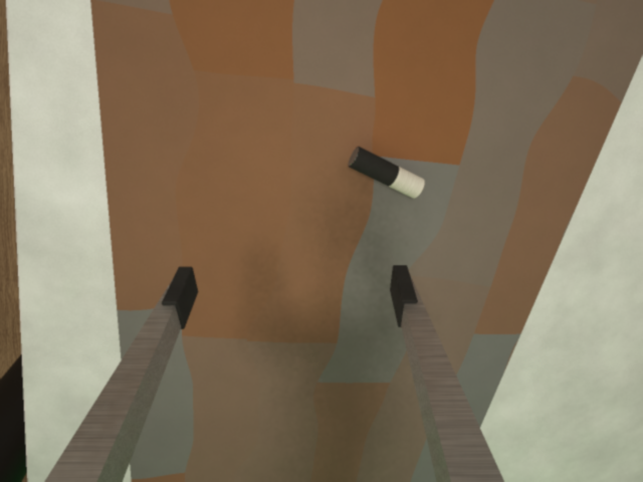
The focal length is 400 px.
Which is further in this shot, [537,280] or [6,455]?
[6,455]

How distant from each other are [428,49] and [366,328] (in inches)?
8.05

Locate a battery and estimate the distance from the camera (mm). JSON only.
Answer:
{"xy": [386, 172], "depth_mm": 252}

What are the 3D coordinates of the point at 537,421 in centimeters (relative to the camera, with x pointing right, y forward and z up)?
(21.3, 39.6, -17.8)

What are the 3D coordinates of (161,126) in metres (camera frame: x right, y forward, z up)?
(-0.096, 0.240, 0.069)

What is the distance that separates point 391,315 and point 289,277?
8.9 centimetres

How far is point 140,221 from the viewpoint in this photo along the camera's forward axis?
26.5cm

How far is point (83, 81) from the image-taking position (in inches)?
8.96

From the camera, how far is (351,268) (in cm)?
29.7

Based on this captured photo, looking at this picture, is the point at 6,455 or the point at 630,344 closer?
the point at 630,344

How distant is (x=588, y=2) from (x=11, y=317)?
1551 mm

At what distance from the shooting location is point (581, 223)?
30.2 centimetres

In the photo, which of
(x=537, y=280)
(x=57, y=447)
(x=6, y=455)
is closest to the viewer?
(x=537, y=280)

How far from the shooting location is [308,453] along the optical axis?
14.95 inches

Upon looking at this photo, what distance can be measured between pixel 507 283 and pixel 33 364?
0.372m

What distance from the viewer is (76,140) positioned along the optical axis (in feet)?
0.790

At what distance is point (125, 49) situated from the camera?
8.71 inches

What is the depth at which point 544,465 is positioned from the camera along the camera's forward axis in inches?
16.89
